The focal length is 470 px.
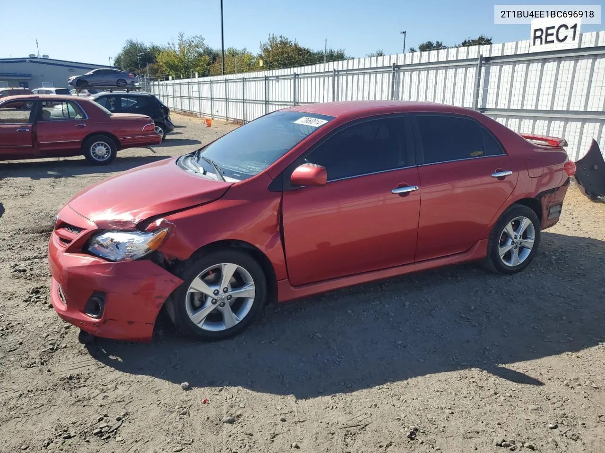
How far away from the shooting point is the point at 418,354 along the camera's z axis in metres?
3.36

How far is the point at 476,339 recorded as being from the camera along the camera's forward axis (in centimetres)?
356

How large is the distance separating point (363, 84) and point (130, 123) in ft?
22.1

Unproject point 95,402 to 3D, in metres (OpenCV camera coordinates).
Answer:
(-1.23, 1.05, 2.78)

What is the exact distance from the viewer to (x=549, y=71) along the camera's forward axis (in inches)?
350

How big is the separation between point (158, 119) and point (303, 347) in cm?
1361

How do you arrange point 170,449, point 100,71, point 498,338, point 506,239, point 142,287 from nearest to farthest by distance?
point 170,449, point 142,287, point 498,338, point 506,239, point 100,71

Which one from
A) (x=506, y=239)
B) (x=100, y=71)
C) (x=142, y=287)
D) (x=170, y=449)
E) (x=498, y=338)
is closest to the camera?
(x=170, y=449)

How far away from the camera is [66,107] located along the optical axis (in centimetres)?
1039

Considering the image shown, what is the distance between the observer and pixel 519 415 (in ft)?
8.98

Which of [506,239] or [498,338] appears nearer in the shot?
[498,338]

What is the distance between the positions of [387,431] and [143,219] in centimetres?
200

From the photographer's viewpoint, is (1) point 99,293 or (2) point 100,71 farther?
(2) point 100,71

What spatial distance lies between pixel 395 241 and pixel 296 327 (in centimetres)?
109

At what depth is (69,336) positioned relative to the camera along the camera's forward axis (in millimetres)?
3457

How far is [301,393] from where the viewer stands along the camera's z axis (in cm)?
291

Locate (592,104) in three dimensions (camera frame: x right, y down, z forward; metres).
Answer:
(5.12, -2.17, 8.29)

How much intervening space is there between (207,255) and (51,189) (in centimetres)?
672

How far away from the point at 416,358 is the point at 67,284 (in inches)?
96.1

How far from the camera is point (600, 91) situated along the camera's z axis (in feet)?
26.6

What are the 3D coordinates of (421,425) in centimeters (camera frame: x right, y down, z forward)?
(67, 113, 265)

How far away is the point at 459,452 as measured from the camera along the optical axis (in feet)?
8.07
